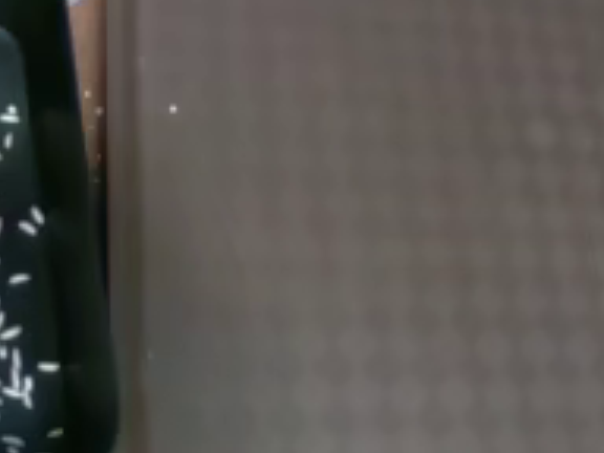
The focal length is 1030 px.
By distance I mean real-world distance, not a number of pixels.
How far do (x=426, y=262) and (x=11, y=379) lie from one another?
0.154 m

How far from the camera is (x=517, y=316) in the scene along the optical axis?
0.381 m

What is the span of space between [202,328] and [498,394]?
0.108 meters

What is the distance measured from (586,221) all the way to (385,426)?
123 mm

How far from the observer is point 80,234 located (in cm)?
32.1

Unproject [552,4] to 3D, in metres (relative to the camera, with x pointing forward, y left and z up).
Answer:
(0.448, -0.104, 0.094)

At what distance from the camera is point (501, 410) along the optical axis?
363mm

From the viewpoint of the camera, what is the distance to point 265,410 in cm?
33.4

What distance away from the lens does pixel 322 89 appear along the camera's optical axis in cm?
39.2

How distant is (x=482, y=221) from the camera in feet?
1.287

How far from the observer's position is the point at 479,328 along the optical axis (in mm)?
373

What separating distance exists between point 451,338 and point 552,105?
116mm

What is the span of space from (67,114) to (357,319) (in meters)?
0.121

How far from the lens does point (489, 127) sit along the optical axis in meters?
0.411

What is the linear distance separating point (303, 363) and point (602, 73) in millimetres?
191

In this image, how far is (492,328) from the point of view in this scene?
0.375 m

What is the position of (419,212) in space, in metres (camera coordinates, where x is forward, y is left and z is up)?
(0.384, -0.042, 0.005)

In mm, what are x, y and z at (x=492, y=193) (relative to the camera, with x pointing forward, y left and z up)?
(398, -71, 12)
